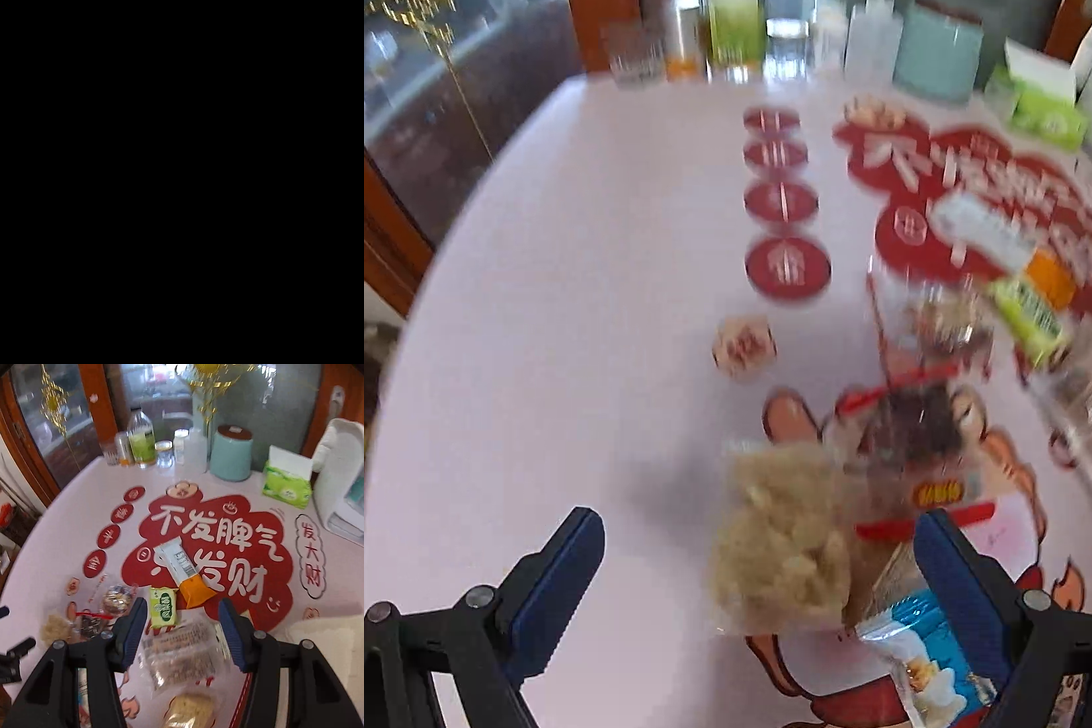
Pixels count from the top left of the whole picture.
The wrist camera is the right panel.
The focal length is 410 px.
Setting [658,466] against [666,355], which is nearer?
[658,466]

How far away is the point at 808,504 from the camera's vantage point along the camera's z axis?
0.162 meters

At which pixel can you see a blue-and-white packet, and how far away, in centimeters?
(930, 668), 11.5 centimeters

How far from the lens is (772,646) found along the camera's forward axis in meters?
0.156

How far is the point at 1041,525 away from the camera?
16.7 cm

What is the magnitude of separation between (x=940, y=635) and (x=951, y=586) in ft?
0.261

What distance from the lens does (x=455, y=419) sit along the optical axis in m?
0.221

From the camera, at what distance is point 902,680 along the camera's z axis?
120 mm

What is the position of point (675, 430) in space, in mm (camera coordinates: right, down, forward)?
(-28, 35, 209)

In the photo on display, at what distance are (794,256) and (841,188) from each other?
0.089 meters

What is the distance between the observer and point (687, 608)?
0.549 ft

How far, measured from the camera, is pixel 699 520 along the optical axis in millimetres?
187

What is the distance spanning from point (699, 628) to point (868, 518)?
0.096 meters

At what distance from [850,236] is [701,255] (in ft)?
0.342

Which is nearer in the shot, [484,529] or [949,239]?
[484,529]

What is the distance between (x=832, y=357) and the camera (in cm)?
22.4

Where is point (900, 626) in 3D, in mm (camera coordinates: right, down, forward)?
(70, 106, 129)

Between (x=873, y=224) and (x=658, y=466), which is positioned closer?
(x=658, y=466)
